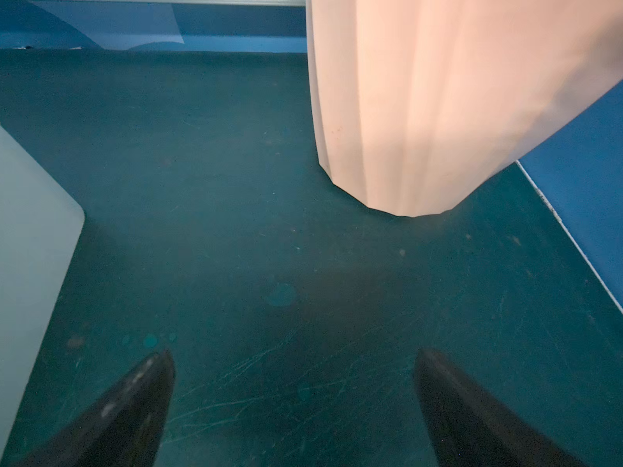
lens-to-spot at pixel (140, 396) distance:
7.2 cm
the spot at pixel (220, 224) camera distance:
20.5 cm
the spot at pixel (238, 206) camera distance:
21.5 cm
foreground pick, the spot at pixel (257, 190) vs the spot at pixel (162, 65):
the spot at pixel (257, 190)
